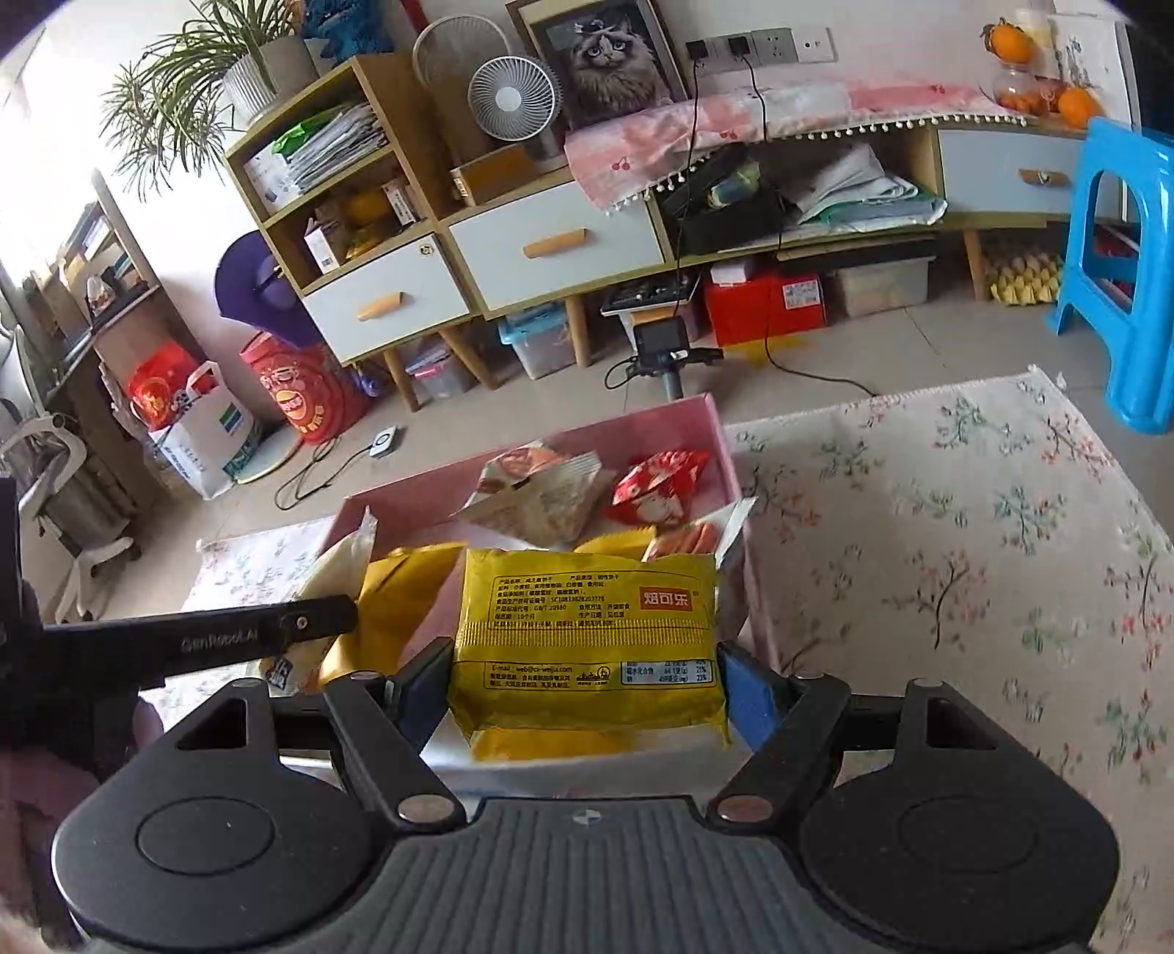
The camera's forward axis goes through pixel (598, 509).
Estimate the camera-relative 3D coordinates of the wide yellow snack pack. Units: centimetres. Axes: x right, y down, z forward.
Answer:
[0.0, 2.9, 13.1]
